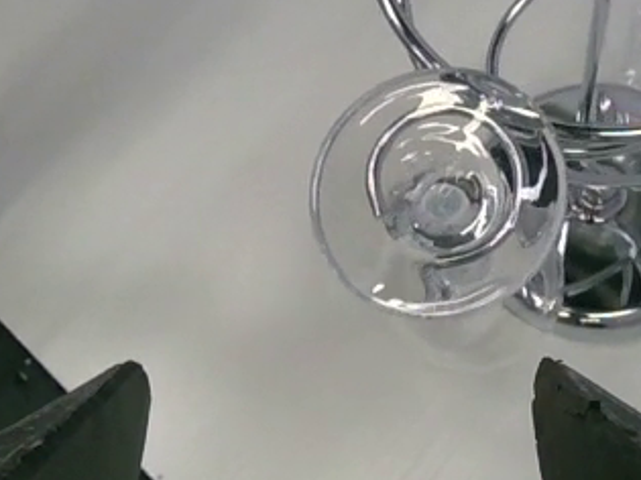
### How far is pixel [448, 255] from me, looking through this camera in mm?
214 mm

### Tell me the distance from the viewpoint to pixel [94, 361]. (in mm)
481 mm

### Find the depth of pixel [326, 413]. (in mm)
438 mm

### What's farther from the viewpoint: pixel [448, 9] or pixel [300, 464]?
pixel [448, 9]

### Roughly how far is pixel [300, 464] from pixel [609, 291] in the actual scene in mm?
190 mm

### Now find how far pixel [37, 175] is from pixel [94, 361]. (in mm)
138 mm

